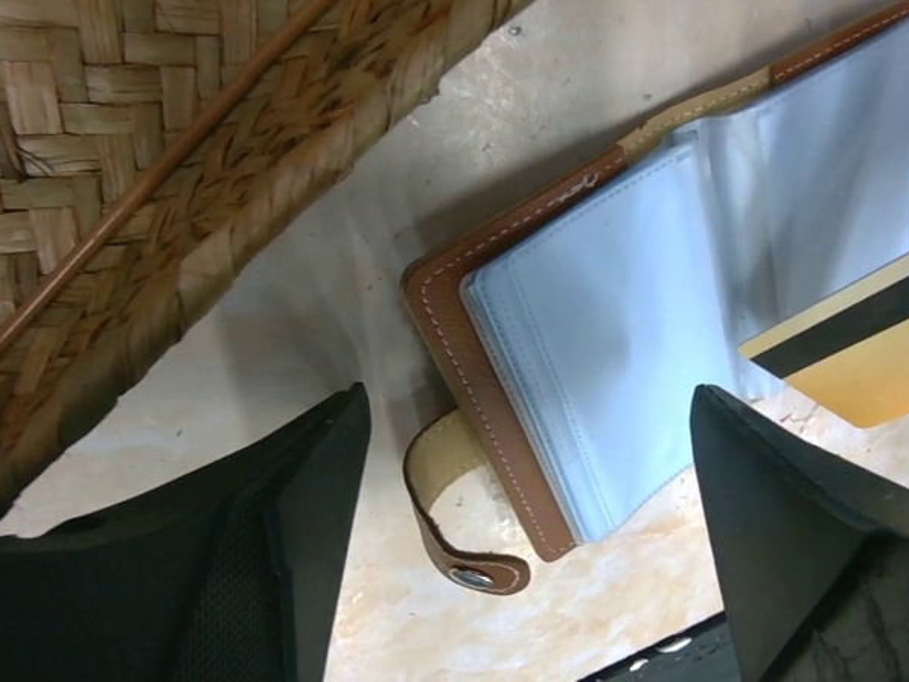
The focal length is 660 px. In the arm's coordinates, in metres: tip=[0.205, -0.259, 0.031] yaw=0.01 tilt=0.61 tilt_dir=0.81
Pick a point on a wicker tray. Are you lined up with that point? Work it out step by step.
Wicker tray: at (57, 54)
Spot straight below the gripper: (515, 388)
Error right in the picture ≈ -0.074 m
Error up in the picture ≈ 0.074 m
Picture right, in the arm's axes = (cos(yaw), sin(yaw)) = (cos(0.01), sin(0.01)) = (1.000, 0.010)
Picture up, in the arm's axes = (-sin(yaw), cos(yaw)) = (-0.010, 1.000)
Move = error right * picture right + error up * picture up = -0.074 * (1.000, 0.010) + 0.074 * (-0.010, 1.000) = (-0.075, 0.073) m
Goal = tip + move = (0.205, -0.259) + (-0.075, 0.073) = (0.130, -0.186) m
Length of the move = sqrt((-0.075)^2 + 0.073^2) = 0.105 m
Lined up (within 0.02 m)? 0.105 >= 0.02, so no
